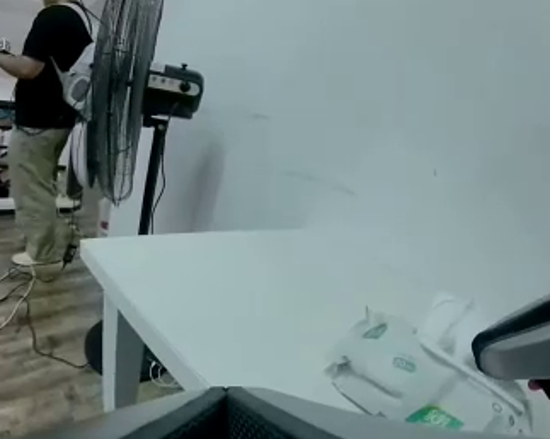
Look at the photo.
depth from camera for point (7,273)
Report lengths in cm. Roughly is fine. 95 cm from the camera.
Give me the depth of point (383,256). Report lengths in cm. Roughly is fine. That's 63 cm.
Please give distance of point (194,210) from point (383,256). Report lengths in cm. Roughly is fine. I get 70 cm.
Give me the difference in range between point (159,201) and point (385,80), the first being farther. Report lengths in cm. Roughly is fine. Point (159,201) sits 48 cm further back.
Q: distance between point (159,201) and point (268,303), in cm? Roughly is fine. My estimate is 102 cm.
Give me the range from the camera to point (194,210). Report lengths in cm. Roughly is fine. Maybe 99 cm.
For point (268,303) and point (200,249), whose distance to the camera is larger? Probably point (200,249).
